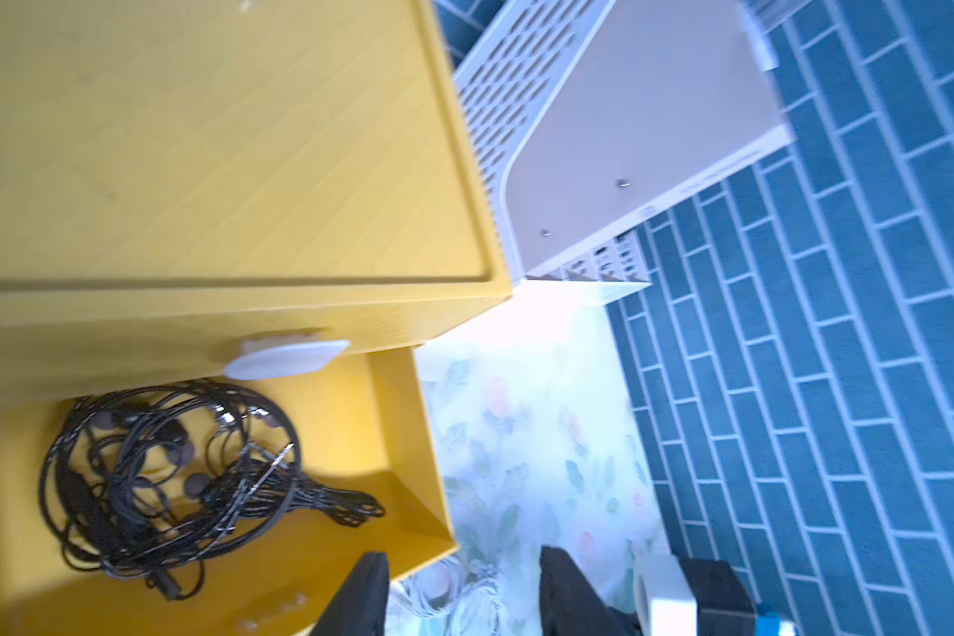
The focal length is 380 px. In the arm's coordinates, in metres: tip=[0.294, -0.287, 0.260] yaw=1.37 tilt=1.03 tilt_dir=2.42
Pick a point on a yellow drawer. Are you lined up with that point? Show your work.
Yellow drawer: at (21, 606)
Where the gripper would land if lowered vertically: (280, 526)
Gap right in the image ~ -0.094 m
Gap up in the image ~ -0.026 m
Image right, in the arm's axes = (cos(yaw), sin(yaw)) = (cos(1.37), sin(1.37)) = (0.199, 0.980)
Image up, in the arm's axes = (-sin(yaw), cos(yaw)) = (-0.980, 0.199)
Move = gap right * image right + gap up * image up = -0.094 * (0.199, 0.980) + (-0.026) * (-0.980, 0.199) = (0.007, -0.097) m
New position = tip + move = (0.294, -0.287) + (0.007, -0.097) = (0.301, -0.384) m
Length of the move = sqrt(0.007**2 + (-0.097)**2) = 0.097 m
Lined up (within 0.02 m)? 0.097 >= 0.02, so no
